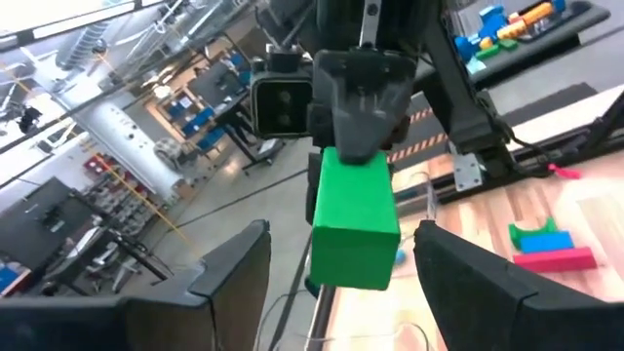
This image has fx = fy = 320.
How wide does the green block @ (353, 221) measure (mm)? 28 millimetres
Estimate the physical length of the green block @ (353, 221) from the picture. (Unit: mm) 51 millimetres
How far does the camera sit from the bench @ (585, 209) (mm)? 469 millimetres
